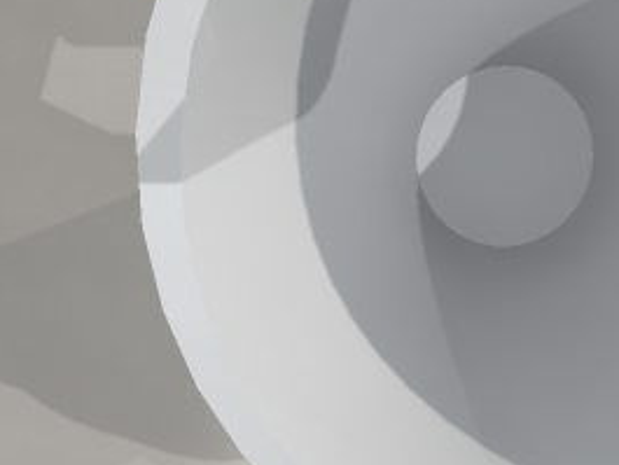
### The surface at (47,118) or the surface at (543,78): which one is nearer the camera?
The surface at (543,78).

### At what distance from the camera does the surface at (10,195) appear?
0.172 meters.

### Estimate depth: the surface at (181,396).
0.171 meters.

